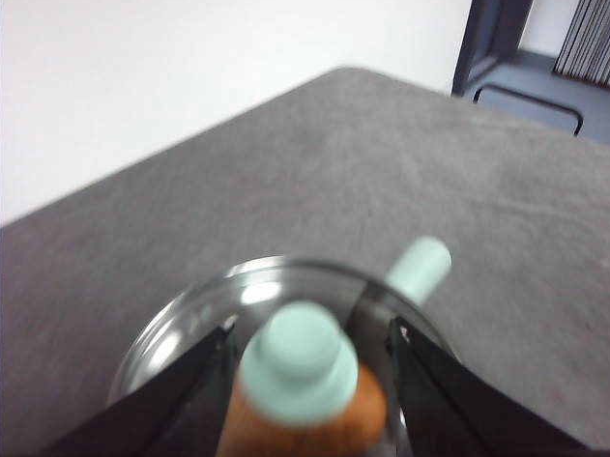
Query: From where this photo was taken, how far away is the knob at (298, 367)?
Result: 16.5 cm.
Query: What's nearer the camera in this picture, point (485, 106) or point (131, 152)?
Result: Point (131, 152).
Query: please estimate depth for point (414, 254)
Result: 29.6 cm.
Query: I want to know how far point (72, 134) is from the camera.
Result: 49.4 cm.
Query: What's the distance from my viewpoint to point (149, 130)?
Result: 57.1 cm.
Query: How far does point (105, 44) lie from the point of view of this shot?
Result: 47.9 cm.
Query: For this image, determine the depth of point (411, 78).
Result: 111.8 cm.
